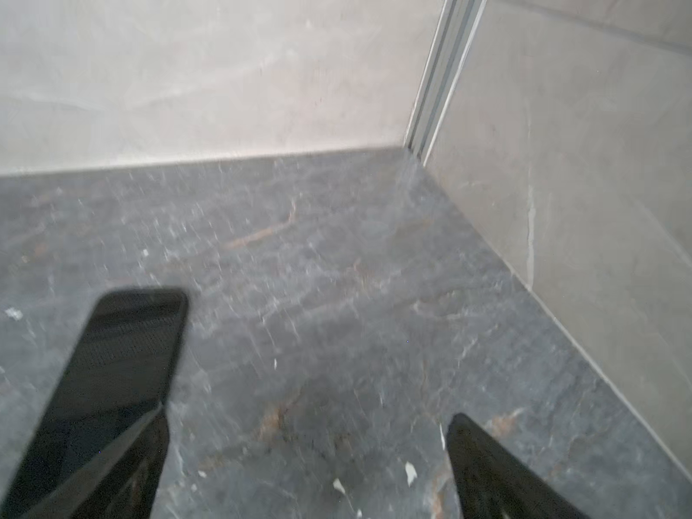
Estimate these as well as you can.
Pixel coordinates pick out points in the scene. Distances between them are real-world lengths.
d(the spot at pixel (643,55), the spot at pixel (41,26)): 0.564 m.
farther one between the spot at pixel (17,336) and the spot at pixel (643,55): The spot at pixel (643,55).
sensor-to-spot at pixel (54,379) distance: 0.188 m.
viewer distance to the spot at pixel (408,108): 0.485 m.
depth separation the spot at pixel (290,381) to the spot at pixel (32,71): 0.067 m.
